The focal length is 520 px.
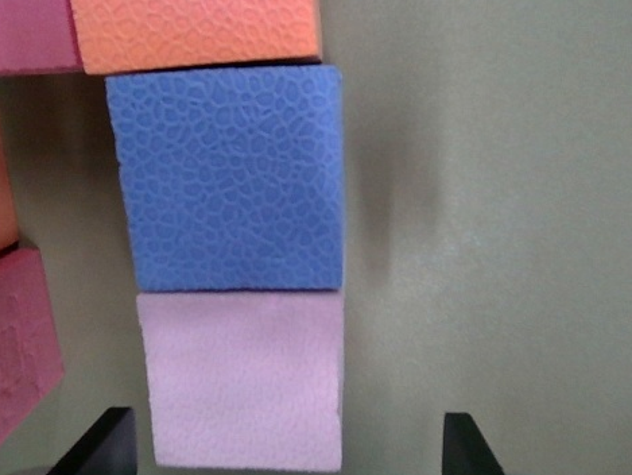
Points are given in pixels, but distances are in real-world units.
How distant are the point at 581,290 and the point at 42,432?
243 millimetres

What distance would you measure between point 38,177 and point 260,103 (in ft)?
0.390

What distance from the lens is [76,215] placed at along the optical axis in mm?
207

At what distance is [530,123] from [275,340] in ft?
0.394

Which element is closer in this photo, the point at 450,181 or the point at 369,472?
the point at 450,181

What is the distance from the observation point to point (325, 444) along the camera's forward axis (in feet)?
0.518

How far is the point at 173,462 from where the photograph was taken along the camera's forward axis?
0.529 feet

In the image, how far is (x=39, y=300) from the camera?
8.32 inches

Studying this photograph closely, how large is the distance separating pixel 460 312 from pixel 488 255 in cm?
2.6

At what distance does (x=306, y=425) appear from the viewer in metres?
0.157

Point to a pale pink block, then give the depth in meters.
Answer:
(243, 379), 0.154 meters

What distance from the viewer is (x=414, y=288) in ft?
0.683

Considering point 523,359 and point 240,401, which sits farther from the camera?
point 523,359

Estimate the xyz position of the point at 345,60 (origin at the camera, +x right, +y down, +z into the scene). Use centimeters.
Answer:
(1.0, -6.3, 18.5)

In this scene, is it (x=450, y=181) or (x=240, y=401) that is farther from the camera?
(x=450, y=181)

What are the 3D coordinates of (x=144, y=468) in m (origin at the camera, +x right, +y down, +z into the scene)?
(-0.079, 0.107, 0.241)

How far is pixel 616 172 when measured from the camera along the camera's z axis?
19.1cm

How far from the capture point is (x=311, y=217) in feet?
0.457
